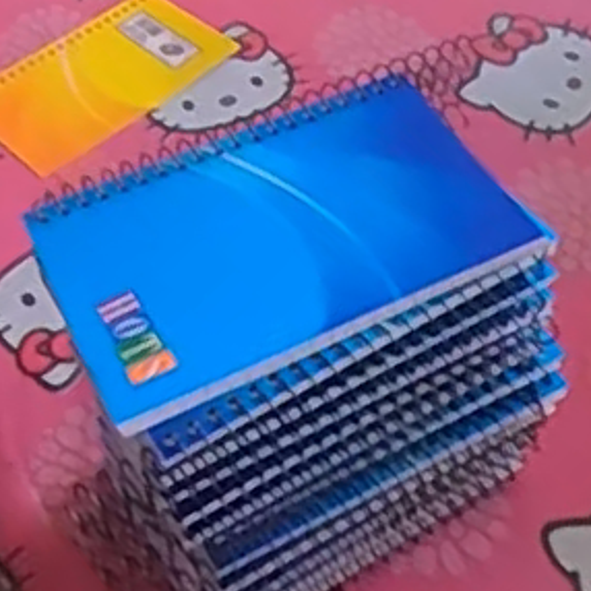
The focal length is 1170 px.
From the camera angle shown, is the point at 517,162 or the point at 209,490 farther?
the point at 517,162

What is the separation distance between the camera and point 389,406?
0.353 meters

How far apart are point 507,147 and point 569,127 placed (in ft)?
0.117

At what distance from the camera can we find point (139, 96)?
59.8 cm

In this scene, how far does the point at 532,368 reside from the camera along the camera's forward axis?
0.388 m

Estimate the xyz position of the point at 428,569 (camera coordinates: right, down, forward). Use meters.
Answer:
(0.047, 0.095, 0.433)

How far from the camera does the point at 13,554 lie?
434mm

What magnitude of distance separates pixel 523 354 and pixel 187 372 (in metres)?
0.120

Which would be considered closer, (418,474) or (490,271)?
(490,271)

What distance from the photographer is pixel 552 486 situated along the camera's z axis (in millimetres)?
448

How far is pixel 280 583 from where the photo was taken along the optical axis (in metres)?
0.391

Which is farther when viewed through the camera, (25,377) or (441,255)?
(25,377)

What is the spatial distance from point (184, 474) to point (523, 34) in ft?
1.250

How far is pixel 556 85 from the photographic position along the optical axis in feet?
1.925

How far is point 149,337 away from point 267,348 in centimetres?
3.2

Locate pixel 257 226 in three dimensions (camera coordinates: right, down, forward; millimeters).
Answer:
(-11, -20, 343)

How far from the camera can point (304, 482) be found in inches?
14.08

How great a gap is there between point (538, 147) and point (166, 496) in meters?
0.307

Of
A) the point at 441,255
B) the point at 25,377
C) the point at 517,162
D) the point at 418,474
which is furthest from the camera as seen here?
the point at 517,162

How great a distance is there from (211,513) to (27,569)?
121 millimetres

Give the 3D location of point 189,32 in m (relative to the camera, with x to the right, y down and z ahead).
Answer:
(-0.058, -0.143, 0.623)

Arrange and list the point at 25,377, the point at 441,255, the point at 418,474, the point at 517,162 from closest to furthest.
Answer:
the point at 441,255 → the point at 418,474 → the point at 25,377 → the point at 517,162

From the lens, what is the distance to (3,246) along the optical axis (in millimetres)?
525
